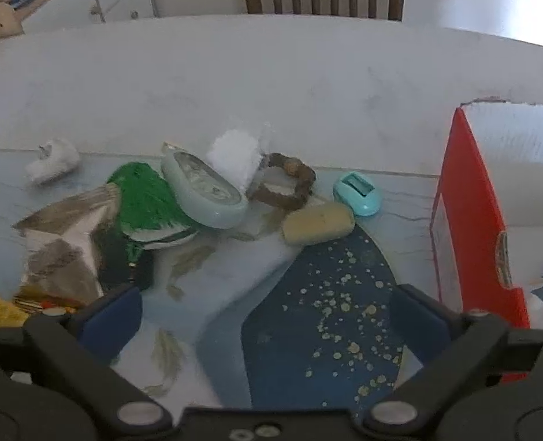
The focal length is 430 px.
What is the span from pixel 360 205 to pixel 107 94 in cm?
33.3

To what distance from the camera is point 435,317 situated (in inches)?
4.02

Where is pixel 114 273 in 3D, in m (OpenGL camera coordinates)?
(-0.107, -0.037, -0.278)

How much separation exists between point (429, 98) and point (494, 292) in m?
0.286

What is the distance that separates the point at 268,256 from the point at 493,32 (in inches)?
47.15

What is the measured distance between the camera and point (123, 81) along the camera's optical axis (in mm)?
479

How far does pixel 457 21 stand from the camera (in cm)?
110.0

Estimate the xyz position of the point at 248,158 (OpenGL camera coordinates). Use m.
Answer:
(-0.018, 0.048, -0.330)

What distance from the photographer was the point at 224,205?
0.927 ft

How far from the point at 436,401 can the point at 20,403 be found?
0.215 feet

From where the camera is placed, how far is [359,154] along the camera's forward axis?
359 millimetres

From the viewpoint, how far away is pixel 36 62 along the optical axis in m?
0.561

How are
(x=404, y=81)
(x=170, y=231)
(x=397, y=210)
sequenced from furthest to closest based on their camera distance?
(x=404, y=81), (x=397, y=210), (x=170, y=231)

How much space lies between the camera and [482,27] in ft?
3.575

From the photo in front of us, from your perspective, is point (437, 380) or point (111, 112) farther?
point (111, 112)

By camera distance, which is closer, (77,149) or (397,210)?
(397,210)

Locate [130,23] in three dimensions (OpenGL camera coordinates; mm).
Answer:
(-219, 301, -589)

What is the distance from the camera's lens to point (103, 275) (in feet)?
0.906

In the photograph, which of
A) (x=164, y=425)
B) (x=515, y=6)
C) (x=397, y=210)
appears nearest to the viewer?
(x=164, y=425)

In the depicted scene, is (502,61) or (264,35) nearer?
(502,61)

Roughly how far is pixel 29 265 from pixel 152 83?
276 mm

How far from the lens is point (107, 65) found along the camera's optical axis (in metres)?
0.511

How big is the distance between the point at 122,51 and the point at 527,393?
592mm
